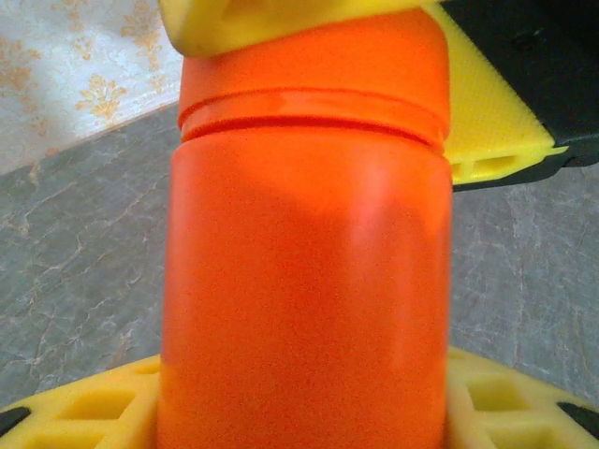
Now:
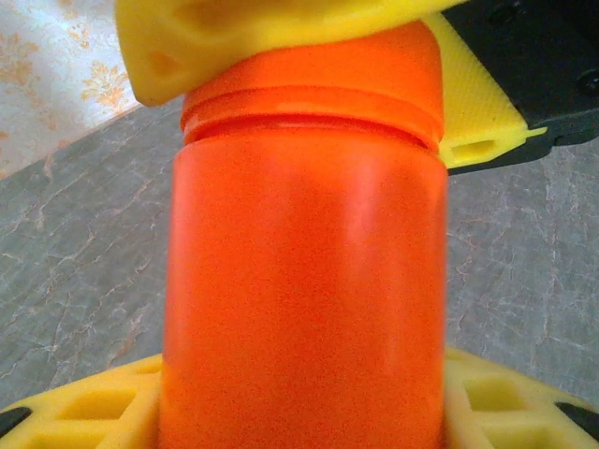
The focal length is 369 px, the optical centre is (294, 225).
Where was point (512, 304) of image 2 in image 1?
[486, 331]
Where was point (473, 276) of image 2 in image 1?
[451, 303]
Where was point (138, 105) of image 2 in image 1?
[132, 118]
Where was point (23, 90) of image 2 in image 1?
[19, 95]
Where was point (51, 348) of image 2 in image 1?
[33, 361]
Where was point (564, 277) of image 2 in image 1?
[530, 307]
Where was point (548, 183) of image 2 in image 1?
[515, 222]
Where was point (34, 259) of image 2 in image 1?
[16, 267]
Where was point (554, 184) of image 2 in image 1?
[520, 223]
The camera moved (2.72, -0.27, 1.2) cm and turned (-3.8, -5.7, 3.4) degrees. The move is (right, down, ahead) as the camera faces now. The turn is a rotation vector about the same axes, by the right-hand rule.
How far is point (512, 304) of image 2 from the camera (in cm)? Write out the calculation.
Same point in image 1: (486, 331)
Lens distortion: small
With the camera's turn undone = (486, 331) rotated by (3.8, 5.7, -3.4) degrees = (537, 297)
Disparity in x = 537 - 512 = 25 px
Pixels from centre = 537 - 294 = 243 px
Depth = (focal length * move right - pixels from centre * move ahead) / disparity = (369 * 2.72 - 243 * 1.2) / 25 = (1003.68 - 291.6) / 25 = 712.08 / 25 = 28.5 cm
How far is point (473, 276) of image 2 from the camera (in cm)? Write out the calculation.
Same point in image 1: (451, 303)
Lens distortion: small
With the camera's turn undone = (451, 303) rotated by (3.8, 5.7, -3.4) degrees = (498, 270)
Disparity in x = 498 - 473 = 25 px
Pixels from centre = 498 - 294 = 204 px
Depth = (focal length * move right - pixels from centre * move ahead) / disparity = (369 * 2.72 - 204 * 1.2) / 25 = (1003.68 - 244.8) / 25 = 758.88 / 25 = 30.4 cm
